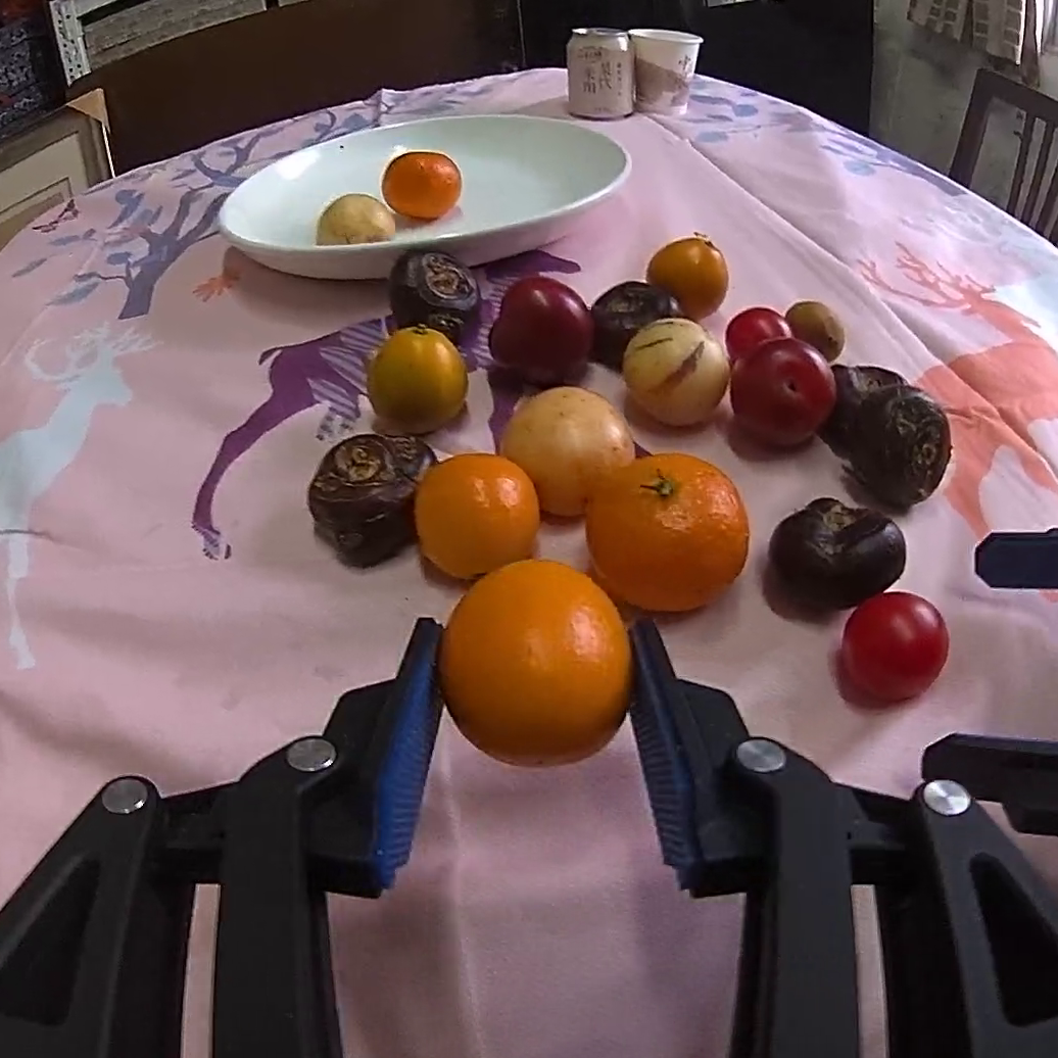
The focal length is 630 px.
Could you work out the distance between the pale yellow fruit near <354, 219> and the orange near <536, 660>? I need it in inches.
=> Approx. 10.1in.
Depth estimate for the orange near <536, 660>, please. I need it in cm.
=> Approx. 10.3cm.
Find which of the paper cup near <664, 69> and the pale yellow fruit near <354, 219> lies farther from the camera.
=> The paper cup.
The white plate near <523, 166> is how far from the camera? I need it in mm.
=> Approx. 413mm.
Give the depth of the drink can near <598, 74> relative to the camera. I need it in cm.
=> Approx. 50.2cm.
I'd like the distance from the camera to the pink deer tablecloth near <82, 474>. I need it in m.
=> Approx. 0.223m.
